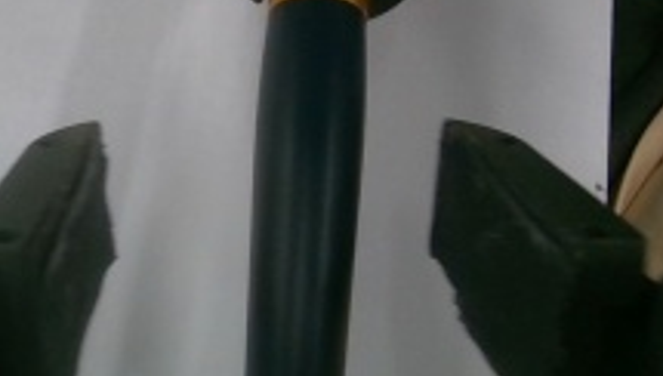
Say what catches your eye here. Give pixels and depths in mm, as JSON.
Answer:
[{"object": "dark blue handle", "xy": [306, 223], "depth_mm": 87}]

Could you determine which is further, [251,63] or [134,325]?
[251,63]

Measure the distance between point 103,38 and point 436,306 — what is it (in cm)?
10.5

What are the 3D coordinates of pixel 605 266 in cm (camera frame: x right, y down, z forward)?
(2.7, 0.8, 7.3)

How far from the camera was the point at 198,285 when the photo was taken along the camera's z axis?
0.15 m

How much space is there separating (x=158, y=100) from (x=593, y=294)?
11.6cm

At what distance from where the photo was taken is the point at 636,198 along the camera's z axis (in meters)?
0.29

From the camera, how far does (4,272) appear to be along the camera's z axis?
0.06m

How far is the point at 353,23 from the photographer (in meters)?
0.11

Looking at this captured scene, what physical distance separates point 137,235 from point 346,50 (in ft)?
0.24

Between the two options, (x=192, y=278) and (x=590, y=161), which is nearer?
(x=192, y=278)

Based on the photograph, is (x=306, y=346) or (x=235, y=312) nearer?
(x=306, y=346)

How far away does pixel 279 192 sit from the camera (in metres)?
0.10

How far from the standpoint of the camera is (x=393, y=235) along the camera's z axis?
0.562ft

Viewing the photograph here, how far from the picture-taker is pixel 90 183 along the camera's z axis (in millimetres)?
84

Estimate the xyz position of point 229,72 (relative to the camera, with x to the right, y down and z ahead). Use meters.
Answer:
(-0.026, -0.030, 0.169)

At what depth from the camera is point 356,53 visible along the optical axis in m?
0.11

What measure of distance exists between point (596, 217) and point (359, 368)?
0.305 feet
